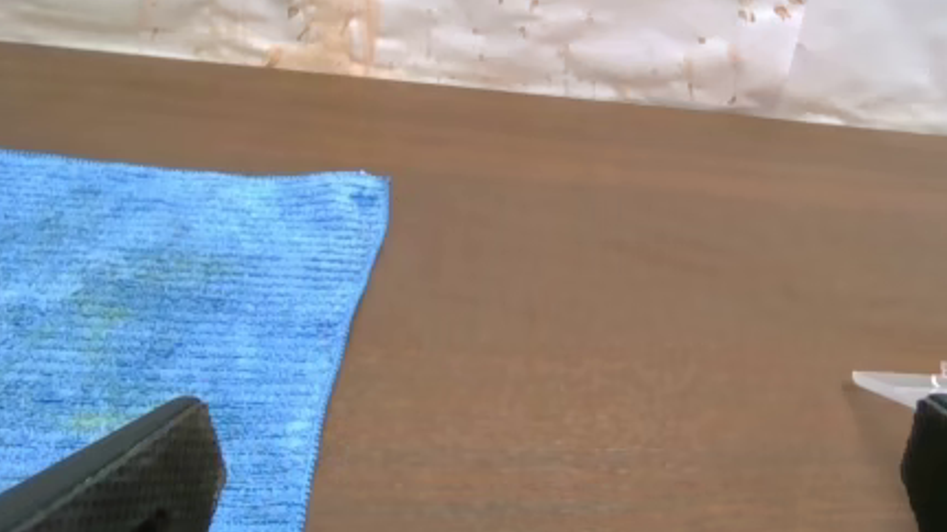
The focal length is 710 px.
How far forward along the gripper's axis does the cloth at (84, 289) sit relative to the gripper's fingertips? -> Along the tool axis, the cloth at (84, 289) sits beyond the tool tip by 7.6in.
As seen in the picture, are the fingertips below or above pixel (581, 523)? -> The fingertips appear above pixel (581, 523) in the picture.
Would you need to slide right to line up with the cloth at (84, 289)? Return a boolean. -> False
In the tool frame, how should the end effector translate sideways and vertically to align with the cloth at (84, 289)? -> The in-plane displacement from the gripper axis to the cloth at (84, 289) amounts to 9.3in to the left and 4.9in down.
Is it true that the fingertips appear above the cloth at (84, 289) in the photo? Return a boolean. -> False.
